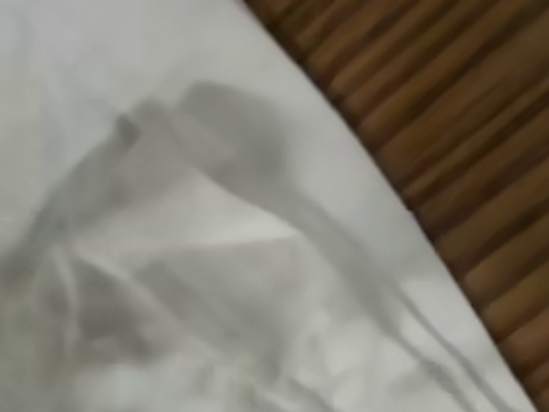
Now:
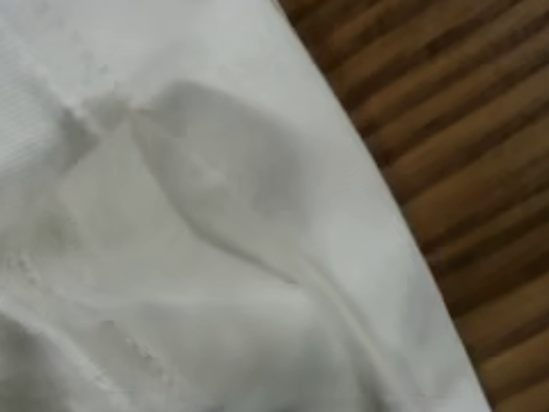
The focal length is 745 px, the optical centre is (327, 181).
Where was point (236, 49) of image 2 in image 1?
[233, 55]
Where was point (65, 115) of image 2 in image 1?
[120, 119]
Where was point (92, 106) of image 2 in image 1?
[137, 110]
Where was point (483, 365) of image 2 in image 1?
[465, 276]
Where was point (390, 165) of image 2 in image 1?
[360, 125]
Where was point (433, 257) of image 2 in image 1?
[407, 192]
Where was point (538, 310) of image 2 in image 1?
[499, 225]
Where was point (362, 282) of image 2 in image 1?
[355, 217]
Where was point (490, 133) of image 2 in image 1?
[430, 90]
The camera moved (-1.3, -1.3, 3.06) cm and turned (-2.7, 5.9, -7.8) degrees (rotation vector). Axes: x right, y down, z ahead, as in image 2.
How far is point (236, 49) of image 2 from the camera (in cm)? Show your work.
Match in image 1: (233, 55)
Lens distortion: small
Corrected for the turn = (233, 55) rotated by (2.7, -5.9, 7.8) degrees = (174, -1)
Shift in x = 174 - 236 = -62 px
Pixels from centre = 174 - 327 = -153 px
Depth = (focal length · move right - pixels from centre · move ahead) / shift = (745 · (-1.3) - (-153) · 3.06) / (-62) = (-968.5 - (-468.18)) / (-62) = -500.32 / (-62) = 8.1 cm
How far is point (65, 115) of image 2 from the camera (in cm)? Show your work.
Match in image 1: (120, 119)
Lens distortion: small
Corrected for the turn = (120, 119) rotated by (2.7, -5.9, 7.8) degrees = (47, 47)
Shift in y = 47 - 115 = -68 px
Pixels from centre = 47 - 181 = -134 px
Depth = (focal length · move down - pixels from centre · move ahead) / shift = (745 · (-1.3) - (-134) · 3.06) / (-68) = (-968.5 - (-410.04)) / (-68) = -558.46 / (-68) = 8.2 cm
